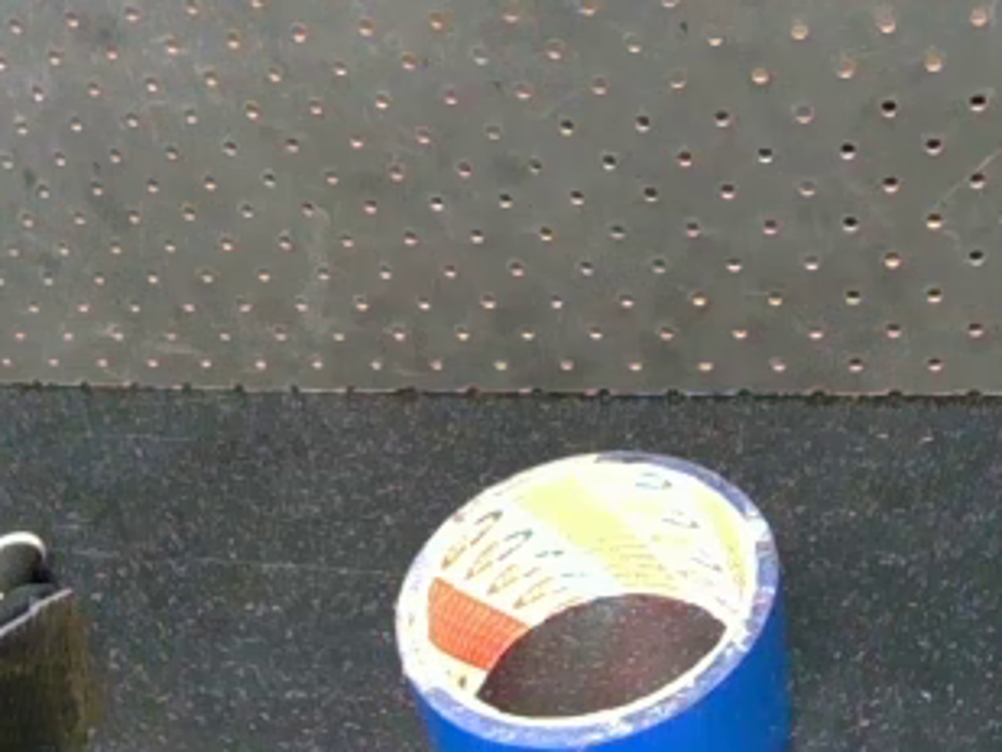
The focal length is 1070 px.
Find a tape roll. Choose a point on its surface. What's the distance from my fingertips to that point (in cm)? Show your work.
Where the fingertips would meet: at (581, 602), depth ≈ 9.9 cm
Tape roll: at (608, 721), depth ≈ 21.6 cm
Forward = object depth − fingertip depth = 21.6 − 9.9 = 11.7 cm
Right of the fingertips ≈ 0.6 cm
Down from the fingertips ≈ 6.0 cm
Total distance = √(forward² + right² + down²) = √(11.7² + 0.6² + 6.0²) = 13.2 cm
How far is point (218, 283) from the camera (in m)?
0.422
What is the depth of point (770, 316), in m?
0.368
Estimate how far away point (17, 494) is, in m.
0.404
